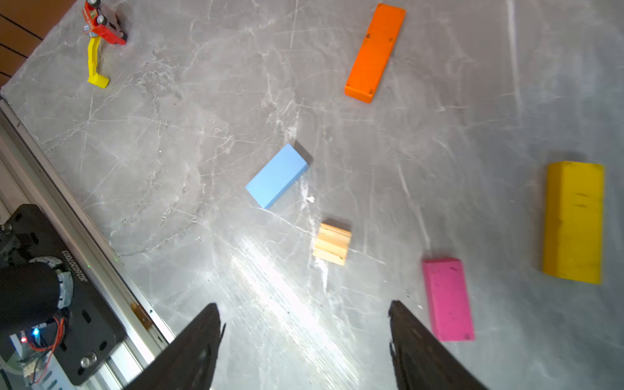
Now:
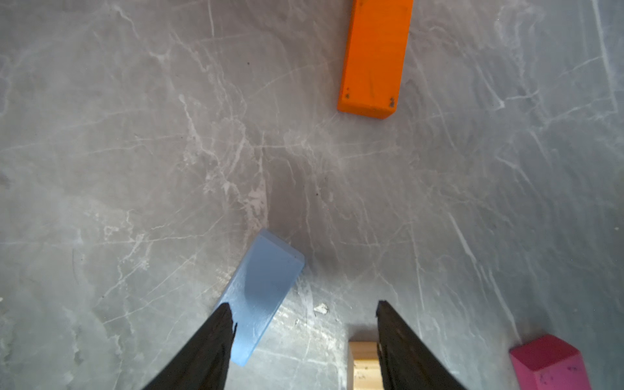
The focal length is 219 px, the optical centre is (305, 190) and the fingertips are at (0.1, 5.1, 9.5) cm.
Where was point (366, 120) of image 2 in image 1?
[359, 102]
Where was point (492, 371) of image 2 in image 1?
[408, 270]
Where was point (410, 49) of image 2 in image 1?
[392, 70]
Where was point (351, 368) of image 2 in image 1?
[319, 239]
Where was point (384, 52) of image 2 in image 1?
[372, 67]
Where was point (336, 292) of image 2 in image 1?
[321, 192]
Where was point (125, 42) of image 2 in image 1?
[249, 45]
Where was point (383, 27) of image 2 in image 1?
[374, 55]
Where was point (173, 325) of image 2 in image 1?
[232, 186]
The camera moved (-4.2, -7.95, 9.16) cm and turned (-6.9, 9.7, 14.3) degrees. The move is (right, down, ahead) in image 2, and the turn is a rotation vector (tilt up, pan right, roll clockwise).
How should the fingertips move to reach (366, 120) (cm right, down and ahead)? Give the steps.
Match in image 1: (359, 102)
Lens distortion: small
Corrected for the turn = (359, 102) rotated by (6.9, -9.7, -14.3) degrees = (296, 65)
Shift in x = 296 - 366 = -70 px
Pixels from centre = 296 - 305 = -9 px
Depth = (focal length * move right - pixels from centre * move ahead) / shift = (219 * (-4.2) - (-9) * 9.16) / (-70) = (-919.8 - (-82.44)) / (-70) = -837.36 / (-70) = 12.0 cm
Right of the camera ≈ 3.4 cm
Down from the camera ≈ -3.6 cm
Offset = (right, down, depth) - fingertips = (3.4, -3.6, 12.0) - (0.1, 5.1, 9.5) = (3.3, -8.7, 2.5) cm
Would the fingertips close on that exact spot? no
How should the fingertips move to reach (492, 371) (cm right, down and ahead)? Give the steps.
Match in image 1: (408, 270)
Lens distortion: small
Corrected for the turn = (408, 270) rotated by (6.9, -9.7, -14.3) degrees = (375, 217)
Shift in y = 217 - 371 = -154 px
Pixels from centre = 217 - 190 = 27 px
Depth = (focal length * move down - pixels from centre * move ahead) / shift = (219 * (-7.95) - 27 * 9.16) / (-154) = (-1741.05 - 247.32) / (-154) = -1988.37 / (-154) = 12.9 cm
Right of the camera ≈ 11.1 cm
Down from the camera ≈ 10.0 cm
Offset = (right, down, depth) - fingertips = (11.1, 10.0, 12.9) - (0.1, 5.1, 9.5) = (11.0, 4.9, 3.4) cm
Would the fingertips close on that exact spot? no
